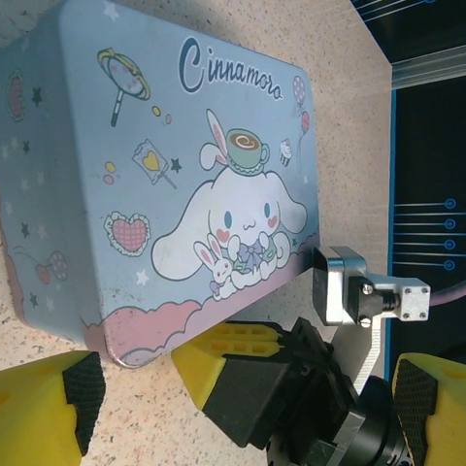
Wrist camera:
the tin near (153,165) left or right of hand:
left
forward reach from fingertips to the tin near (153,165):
2.7 inches
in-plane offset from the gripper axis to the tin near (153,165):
1.4 inches to the left and 1.2 inches up
